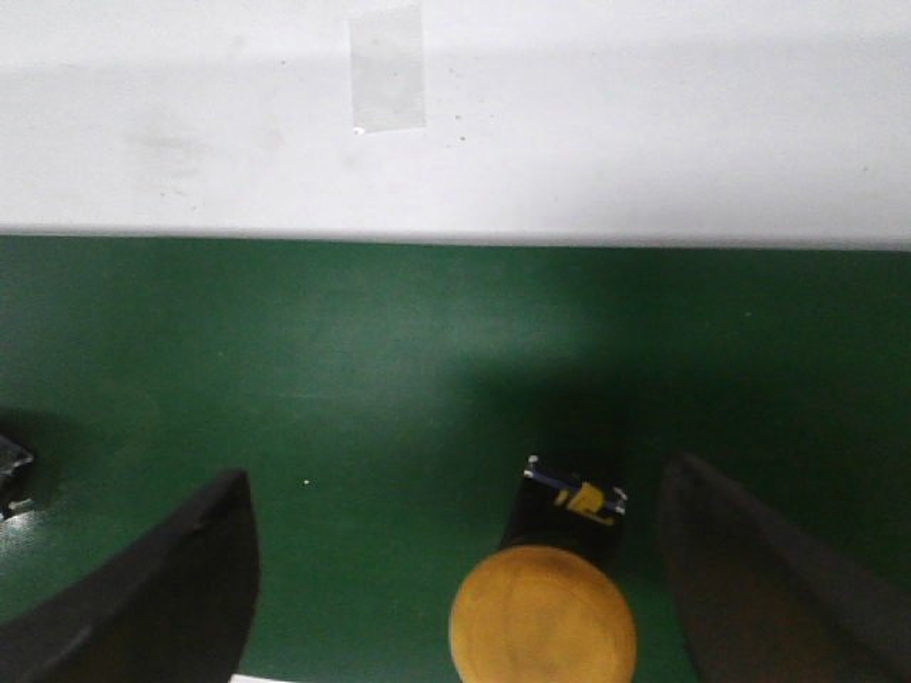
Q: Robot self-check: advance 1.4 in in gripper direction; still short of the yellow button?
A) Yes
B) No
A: B)
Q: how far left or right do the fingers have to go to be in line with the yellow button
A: 0.6 in right.
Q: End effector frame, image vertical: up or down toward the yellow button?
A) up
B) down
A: B)
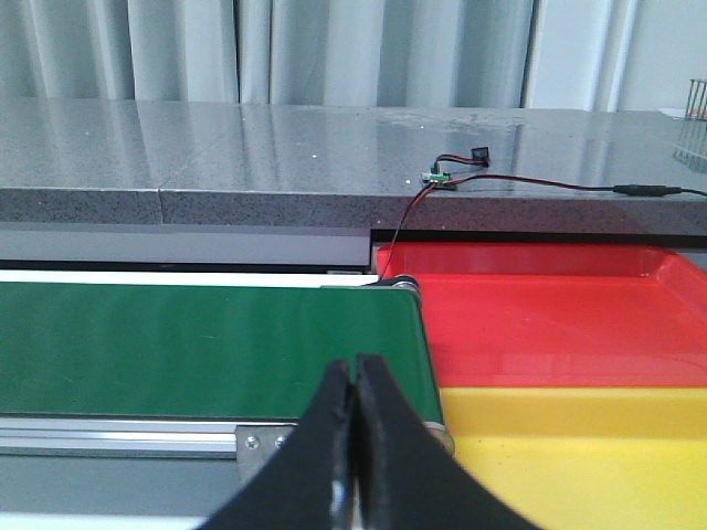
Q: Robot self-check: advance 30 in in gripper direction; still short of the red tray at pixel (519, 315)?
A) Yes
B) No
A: B)
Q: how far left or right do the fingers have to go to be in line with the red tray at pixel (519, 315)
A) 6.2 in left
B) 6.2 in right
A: B)
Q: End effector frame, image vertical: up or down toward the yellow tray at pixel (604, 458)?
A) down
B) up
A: A)
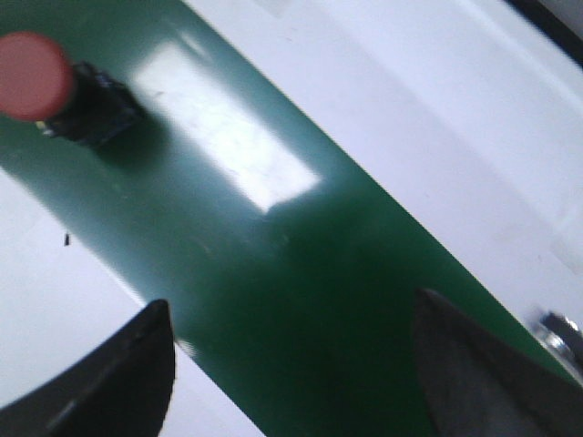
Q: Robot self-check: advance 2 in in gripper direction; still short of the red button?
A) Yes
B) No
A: A)
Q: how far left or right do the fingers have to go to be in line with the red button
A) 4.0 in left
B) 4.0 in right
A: A)
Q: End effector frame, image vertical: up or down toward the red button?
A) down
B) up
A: B)
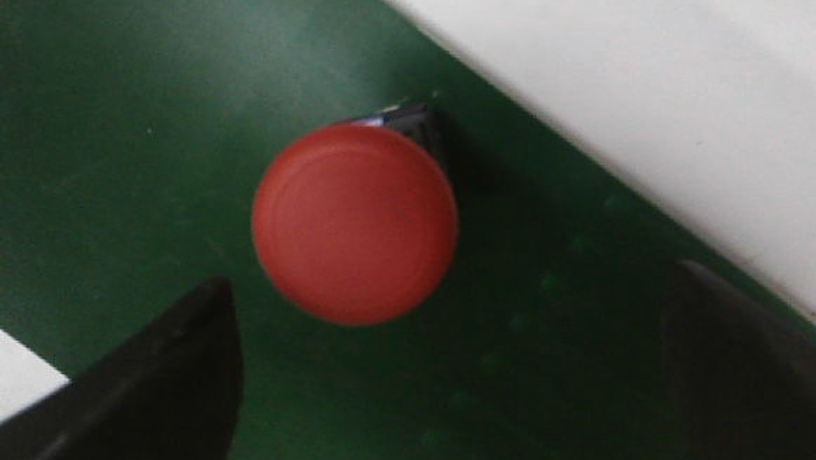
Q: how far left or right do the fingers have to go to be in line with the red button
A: 0.7 in left.
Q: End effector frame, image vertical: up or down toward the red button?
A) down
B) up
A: B)
